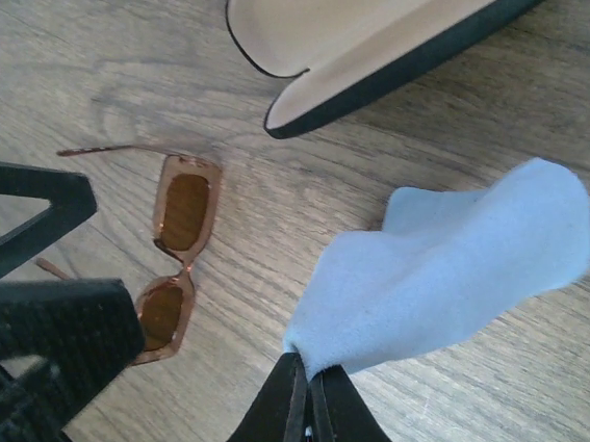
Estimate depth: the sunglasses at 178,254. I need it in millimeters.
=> about 267 mm
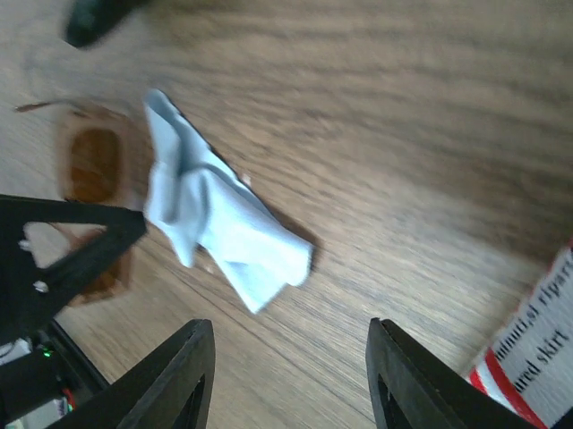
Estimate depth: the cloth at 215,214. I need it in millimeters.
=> about 185 mm
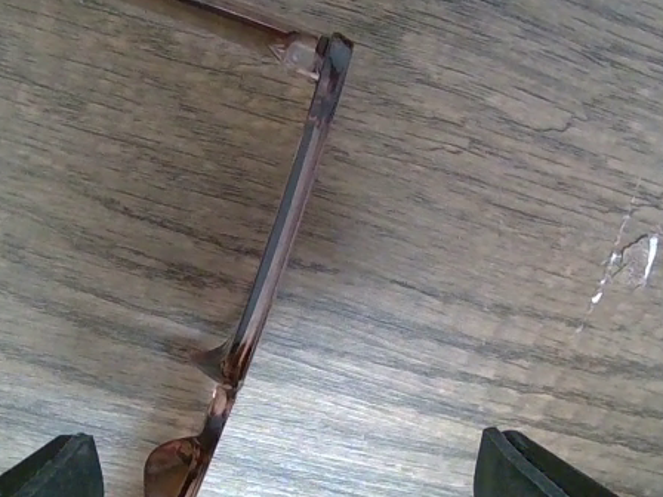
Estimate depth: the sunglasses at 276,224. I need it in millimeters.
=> about 132 mm
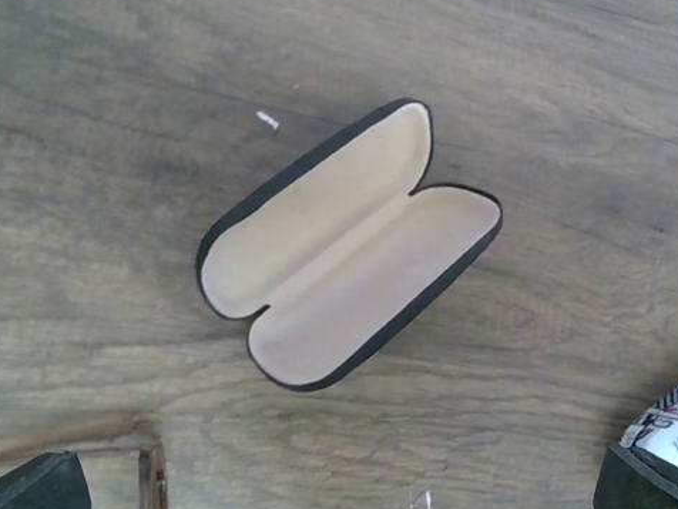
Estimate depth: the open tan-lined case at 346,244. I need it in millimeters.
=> about 319 mm
